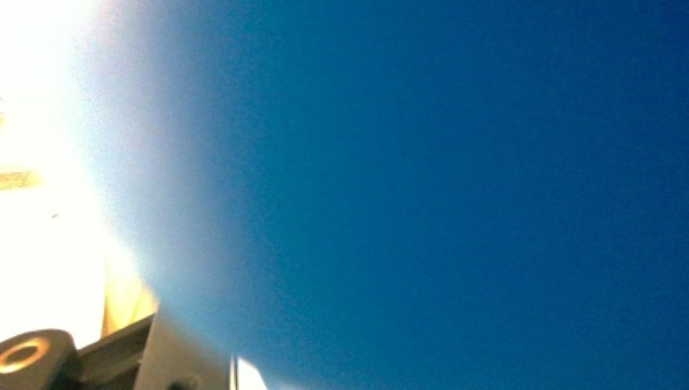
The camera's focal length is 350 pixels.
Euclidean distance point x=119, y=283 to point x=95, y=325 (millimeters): 47
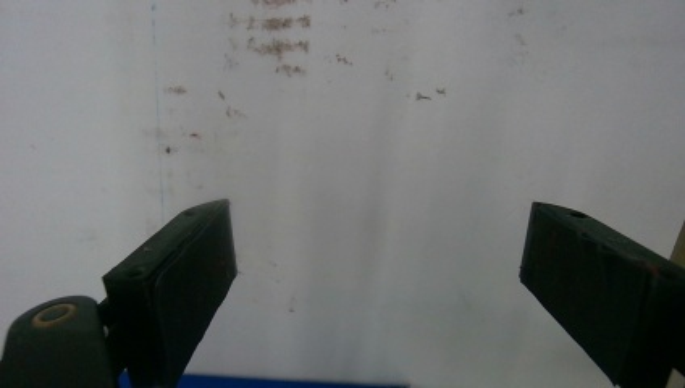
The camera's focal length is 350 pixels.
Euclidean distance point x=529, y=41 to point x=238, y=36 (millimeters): 146
